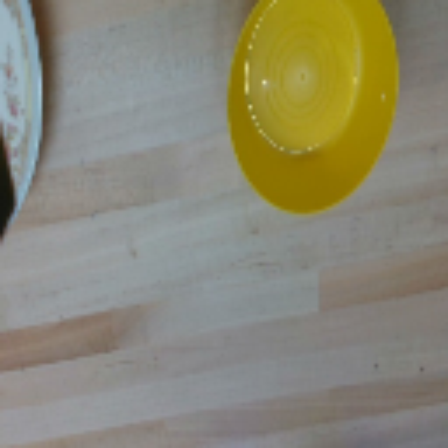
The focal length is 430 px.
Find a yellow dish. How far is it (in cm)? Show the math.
Pixel: (313, 89)
Edge pixels: (229, 106), (393, 106)
Size in the image = 393 − 229 = 164 px
Real size ≈ 12.2 cm
Distance from the camera = focal length × real size / size in the image = 430 × 12.2 / 164 = 32.0 cm
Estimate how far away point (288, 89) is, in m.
0.34
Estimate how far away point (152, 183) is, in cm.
36.7
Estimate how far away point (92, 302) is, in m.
0.40
